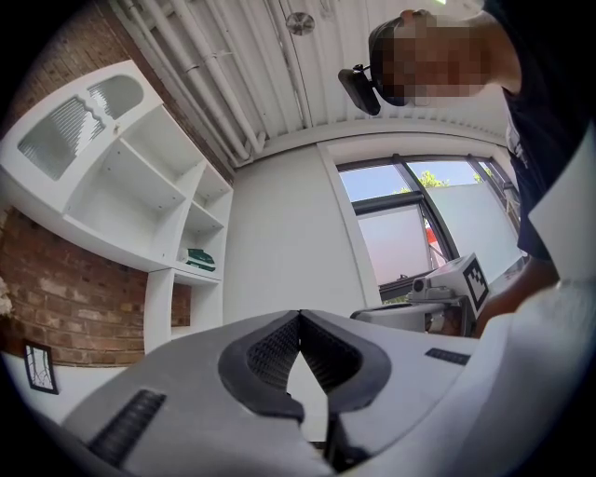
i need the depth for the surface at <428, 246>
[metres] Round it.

1.22 metres.

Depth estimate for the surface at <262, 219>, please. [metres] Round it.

1.26 metres.

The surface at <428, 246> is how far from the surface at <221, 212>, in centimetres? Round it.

201 centimetres.

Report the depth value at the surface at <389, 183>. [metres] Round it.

1.55 metres.

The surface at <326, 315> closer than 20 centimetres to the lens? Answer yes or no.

Yes.

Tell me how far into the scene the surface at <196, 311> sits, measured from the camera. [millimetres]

634 millimetres.

